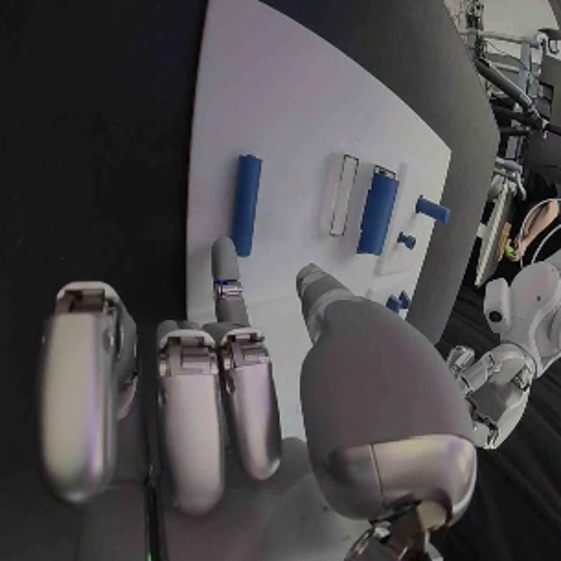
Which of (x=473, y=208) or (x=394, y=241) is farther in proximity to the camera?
(x=473, y=208)

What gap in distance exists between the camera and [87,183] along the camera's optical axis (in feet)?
0.342

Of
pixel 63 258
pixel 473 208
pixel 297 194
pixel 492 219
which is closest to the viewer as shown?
pixel 63 258

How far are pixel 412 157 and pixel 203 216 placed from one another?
24.8 cm

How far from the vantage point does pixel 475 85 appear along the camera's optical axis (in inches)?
12.75

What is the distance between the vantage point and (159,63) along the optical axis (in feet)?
0.340

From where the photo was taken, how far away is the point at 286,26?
13.0 centimetres

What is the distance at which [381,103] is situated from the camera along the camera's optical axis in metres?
0.201

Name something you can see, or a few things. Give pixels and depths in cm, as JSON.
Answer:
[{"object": "bar", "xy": [245, 205], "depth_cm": 14.6}]

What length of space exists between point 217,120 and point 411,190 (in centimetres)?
23.5

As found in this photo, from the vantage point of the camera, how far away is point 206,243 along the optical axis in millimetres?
155

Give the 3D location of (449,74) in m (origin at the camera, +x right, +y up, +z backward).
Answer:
(0.243, 0.244, -0.264)

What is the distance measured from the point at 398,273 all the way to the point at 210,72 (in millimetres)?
297

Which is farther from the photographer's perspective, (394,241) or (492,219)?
(492,219)

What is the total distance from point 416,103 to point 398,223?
0.392 ft

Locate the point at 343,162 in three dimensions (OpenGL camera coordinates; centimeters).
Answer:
(4.9, 7.4, -18.3)

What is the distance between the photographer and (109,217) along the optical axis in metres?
0.118

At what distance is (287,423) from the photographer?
0.290m
